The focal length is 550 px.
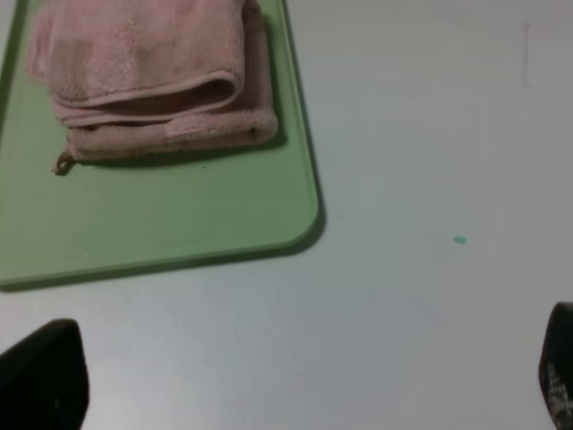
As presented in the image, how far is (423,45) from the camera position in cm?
51.3

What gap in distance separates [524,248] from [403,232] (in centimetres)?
8.7

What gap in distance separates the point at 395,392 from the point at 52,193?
0.988ft

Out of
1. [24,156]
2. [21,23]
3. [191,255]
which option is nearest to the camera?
[191,255]

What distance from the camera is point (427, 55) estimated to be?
50.6cm

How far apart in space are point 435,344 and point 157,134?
0.26 meters

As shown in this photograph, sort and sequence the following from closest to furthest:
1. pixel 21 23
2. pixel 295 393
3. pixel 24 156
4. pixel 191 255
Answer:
pixel 295 393 → pixel 191 255 → pixel 24 156 → pixel 21 23

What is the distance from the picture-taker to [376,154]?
45.1 centimetres

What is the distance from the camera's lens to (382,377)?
35.6 centimetres

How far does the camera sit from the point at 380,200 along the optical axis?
42.7 centimetres

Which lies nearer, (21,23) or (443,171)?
(443,171)

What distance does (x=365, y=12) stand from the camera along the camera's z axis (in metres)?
0.54

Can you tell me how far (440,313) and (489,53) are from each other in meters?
0.26

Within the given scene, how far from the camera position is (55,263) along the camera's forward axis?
0.41m

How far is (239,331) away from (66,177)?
0.646ft

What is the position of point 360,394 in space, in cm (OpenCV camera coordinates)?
(4.7, 11.4, 35.1)

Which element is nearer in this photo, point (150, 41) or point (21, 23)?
point (150, 41)

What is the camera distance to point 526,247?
1.315 ft

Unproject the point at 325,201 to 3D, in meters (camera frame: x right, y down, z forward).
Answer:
(0.030, -0.010, 0.429)

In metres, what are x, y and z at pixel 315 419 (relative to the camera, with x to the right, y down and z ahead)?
(0.018, 0.128, 0.344)

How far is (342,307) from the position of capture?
382mm

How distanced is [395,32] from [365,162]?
15.7 cm

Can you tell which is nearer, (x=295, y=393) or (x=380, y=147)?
(x=295, y=393)
